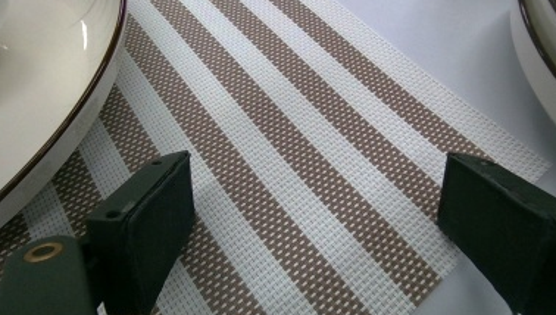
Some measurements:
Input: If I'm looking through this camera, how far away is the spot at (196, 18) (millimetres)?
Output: Maybe 147 millimetres.
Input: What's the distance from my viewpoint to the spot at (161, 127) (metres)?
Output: About 0.118 metres from the camera.
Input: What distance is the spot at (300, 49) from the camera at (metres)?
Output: 0.135 metres.
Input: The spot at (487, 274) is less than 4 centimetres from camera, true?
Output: nope
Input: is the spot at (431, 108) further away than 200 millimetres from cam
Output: nope
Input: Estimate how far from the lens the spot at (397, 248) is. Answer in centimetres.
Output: It's 9.5 centimetres away.
